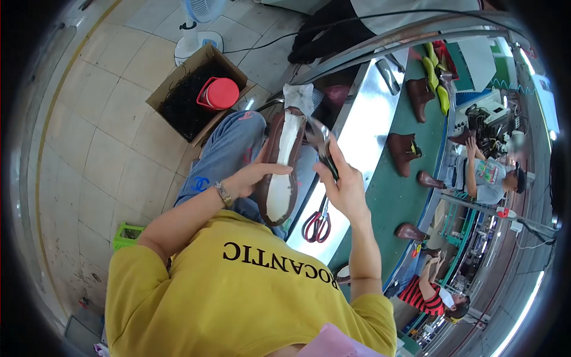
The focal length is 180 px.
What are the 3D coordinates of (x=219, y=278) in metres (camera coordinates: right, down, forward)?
(-0.068, 0.100, 0.159)

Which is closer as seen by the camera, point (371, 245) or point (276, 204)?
point (371, 245)

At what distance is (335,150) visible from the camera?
273 millimetres

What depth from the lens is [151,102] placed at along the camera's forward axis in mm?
645

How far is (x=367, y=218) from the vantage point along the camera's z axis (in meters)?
0.300

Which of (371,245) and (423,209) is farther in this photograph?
(423,209)

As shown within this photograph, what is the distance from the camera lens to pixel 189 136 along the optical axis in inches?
34.57

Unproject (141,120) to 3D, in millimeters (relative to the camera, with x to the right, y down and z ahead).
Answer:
(-921, -380, 841)

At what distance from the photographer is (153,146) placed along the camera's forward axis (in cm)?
92.5

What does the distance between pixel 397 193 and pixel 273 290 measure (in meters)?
0.871

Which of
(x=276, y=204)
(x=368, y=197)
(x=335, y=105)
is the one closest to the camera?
(x=276, y=204)

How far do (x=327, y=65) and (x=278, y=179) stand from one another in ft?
1.691

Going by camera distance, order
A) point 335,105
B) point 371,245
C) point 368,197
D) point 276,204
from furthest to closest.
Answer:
point 335,105 → point 368,197 → point 276,204 → point 371,245

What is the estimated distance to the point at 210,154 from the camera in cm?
46.0

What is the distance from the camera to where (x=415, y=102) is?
725 millimetres

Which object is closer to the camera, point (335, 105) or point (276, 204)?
point (276, 204)

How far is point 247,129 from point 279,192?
0.661 feet

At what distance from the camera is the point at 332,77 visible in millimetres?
1096

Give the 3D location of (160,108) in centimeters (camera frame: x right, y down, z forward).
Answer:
(-67.3, -38.3, 75.2)

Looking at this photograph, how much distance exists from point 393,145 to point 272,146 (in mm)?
607

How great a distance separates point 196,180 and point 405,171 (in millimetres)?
903

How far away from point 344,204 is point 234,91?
0.702 meters

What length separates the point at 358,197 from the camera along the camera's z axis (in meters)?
0.290
